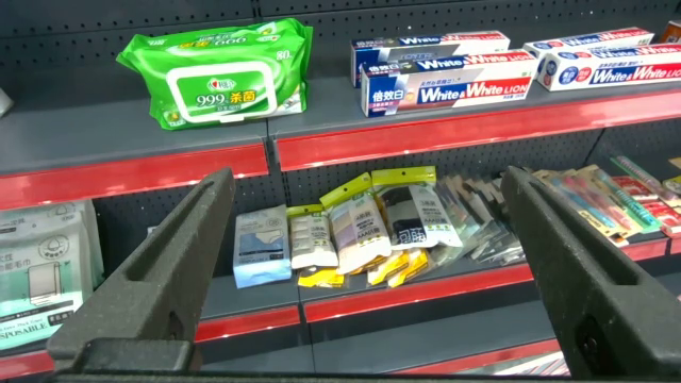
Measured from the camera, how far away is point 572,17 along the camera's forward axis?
2.220ft

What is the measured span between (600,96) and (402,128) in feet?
0.916

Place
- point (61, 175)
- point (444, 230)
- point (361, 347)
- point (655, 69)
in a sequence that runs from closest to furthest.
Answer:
1. point (61, 175)
2. point (655, 69)
3. point (444, 230)
4. point (361, 347)

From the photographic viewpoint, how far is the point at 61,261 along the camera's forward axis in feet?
2.247

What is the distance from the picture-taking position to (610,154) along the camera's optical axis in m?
0.951

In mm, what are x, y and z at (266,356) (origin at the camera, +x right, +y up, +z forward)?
(-198, -454, 952)

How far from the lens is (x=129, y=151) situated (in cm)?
40.8

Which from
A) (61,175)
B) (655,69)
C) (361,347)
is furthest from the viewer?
(361,347)

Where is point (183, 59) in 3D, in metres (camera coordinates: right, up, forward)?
(-0.166, 0.140, 0.373)

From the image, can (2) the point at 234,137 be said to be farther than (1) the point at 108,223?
No

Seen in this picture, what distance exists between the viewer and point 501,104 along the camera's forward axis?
1.474 feet

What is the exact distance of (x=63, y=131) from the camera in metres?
0.442

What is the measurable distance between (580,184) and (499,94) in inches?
22.49

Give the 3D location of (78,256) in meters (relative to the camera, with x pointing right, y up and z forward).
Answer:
(-0.514, -0.131, 0.686)

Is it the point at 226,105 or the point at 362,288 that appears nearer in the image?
the point at 226,105

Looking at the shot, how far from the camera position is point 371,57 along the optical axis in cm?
47.7

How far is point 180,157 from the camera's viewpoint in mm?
407

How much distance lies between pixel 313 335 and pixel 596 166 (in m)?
0.878

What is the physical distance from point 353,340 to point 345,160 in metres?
0.697

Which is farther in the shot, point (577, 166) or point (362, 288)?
point (577, 166)

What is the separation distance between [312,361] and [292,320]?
31.4 centimetres

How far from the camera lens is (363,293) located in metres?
0.695

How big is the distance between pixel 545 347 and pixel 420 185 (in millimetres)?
600
